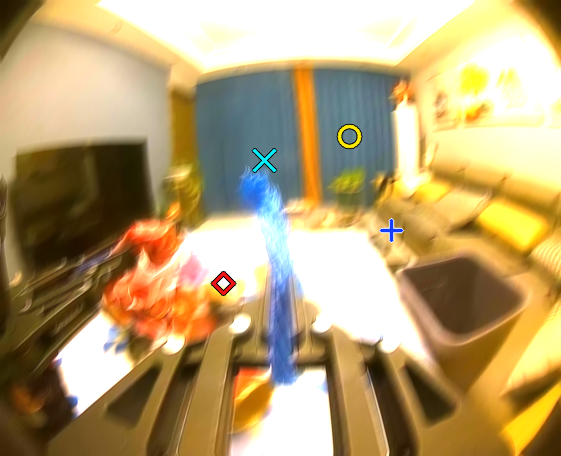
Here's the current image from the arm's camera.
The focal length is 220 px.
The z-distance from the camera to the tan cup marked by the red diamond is 0.37 metres.
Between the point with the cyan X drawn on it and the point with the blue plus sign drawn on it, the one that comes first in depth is the point with the blue plus sign drawn on it.
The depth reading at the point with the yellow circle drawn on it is 3.09 metres.
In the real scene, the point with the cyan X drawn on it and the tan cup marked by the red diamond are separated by 3.22 metres, point to point.
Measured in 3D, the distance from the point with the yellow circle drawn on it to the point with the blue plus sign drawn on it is 1.72 metres.
